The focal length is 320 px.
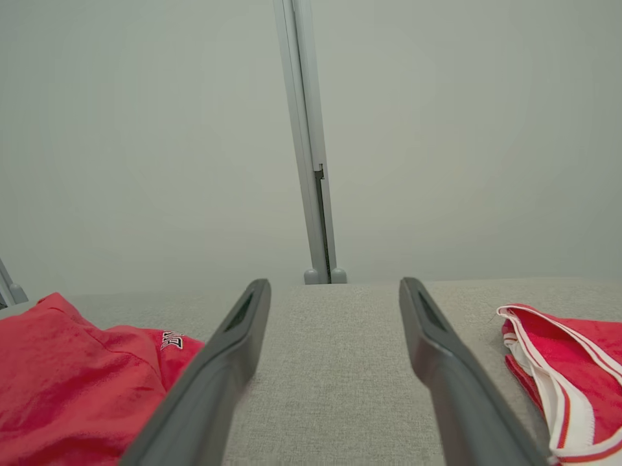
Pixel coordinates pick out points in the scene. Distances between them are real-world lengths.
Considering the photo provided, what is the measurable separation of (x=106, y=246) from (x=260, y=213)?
459mm

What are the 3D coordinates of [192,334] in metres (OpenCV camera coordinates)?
(-0.136, 0.117, 0.366)

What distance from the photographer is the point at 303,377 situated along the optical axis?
0.903 feet

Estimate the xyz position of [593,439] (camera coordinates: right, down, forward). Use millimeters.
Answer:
(160, 117, 157)

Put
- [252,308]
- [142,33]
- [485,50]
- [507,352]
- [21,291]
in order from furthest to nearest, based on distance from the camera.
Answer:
[21,291], [142,33], [485,50], [507,352], [252,308]

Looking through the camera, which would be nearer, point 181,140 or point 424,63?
point 424,63

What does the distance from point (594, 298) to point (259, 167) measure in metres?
0.647

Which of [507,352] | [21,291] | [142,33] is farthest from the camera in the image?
[21,291]

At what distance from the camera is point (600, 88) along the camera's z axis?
0.569 metres

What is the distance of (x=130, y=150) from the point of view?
79.4 cm

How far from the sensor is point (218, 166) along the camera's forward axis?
76.8 centimetres

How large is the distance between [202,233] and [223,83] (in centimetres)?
35.3

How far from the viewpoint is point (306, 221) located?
2.538 feet

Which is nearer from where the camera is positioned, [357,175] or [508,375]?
[508,375]

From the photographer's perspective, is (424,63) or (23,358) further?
(424,63)

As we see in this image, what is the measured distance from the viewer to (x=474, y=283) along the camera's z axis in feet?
1.370

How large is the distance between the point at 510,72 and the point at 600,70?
0.162 metres

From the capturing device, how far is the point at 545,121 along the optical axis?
0.606 metres

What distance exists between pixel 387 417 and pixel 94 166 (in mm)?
892

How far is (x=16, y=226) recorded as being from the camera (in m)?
0.929

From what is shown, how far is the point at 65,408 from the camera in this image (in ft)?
0.585

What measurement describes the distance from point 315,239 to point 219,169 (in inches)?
10.90

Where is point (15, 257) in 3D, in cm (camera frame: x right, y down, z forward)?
(-88.3, 7.5, 97.0)
